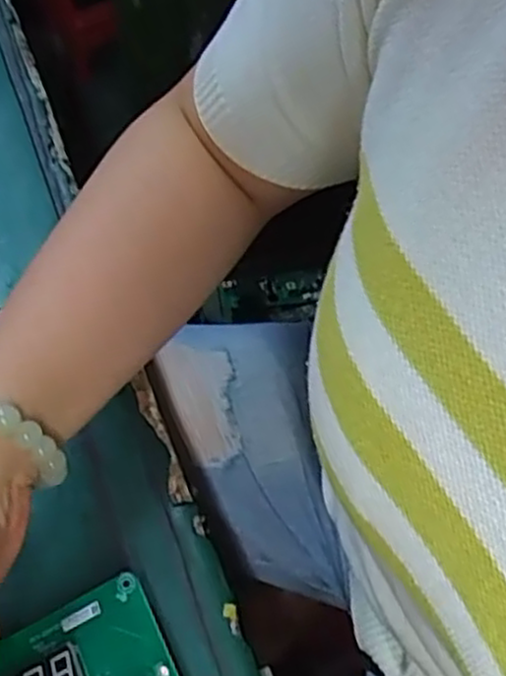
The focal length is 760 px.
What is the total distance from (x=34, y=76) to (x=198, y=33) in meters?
0.14

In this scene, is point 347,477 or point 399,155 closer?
point 399,155

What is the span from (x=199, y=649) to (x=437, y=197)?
246 mm

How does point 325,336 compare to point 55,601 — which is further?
point 55,601

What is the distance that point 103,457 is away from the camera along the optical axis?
40.4cm

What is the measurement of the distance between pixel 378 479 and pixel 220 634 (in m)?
0.16

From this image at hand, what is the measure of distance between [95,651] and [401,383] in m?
0.20

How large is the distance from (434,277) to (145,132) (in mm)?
213

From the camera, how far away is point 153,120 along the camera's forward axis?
1.274ft

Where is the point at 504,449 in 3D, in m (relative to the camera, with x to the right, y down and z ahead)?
(0.069, 0.030, 0.215)

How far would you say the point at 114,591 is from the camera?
349mm

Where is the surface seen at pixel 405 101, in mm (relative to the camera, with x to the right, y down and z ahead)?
(46, -72, 230)

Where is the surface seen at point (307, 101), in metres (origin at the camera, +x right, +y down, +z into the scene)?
(0.022, -0.094, 0.298)

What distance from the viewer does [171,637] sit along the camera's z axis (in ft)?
1.20

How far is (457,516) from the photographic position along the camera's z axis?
0.23m

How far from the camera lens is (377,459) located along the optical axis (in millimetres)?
248

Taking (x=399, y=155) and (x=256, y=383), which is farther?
(x=256, y=383)

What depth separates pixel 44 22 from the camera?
129.1 cm

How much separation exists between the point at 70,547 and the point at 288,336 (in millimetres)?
256

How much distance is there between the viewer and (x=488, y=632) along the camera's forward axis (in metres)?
0.22

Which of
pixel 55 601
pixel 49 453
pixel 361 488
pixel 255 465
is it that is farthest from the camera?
pixel 255 465

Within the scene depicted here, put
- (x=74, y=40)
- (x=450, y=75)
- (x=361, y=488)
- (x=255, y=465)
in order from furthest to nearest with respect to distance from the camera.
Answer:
1. (x=74, y=40)
2. (x=255, y=465)
3. (x=361, y=488)
4. (x=450, y=75)

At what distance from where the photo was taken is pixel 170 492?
0.40 m
